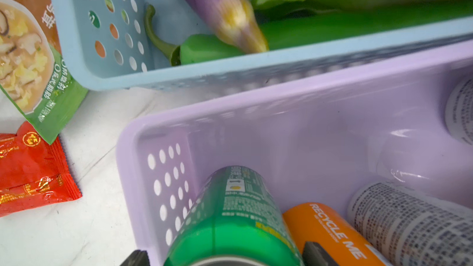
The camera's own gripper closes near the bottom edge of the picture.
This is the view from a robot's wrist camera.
| the red packet at [14, 172] z-depth | 176 mm |
| fingertip-to-soup packet at [14, 44] distance | 222 mm |
| required lateral move for the red packet at [14, 172] | left |
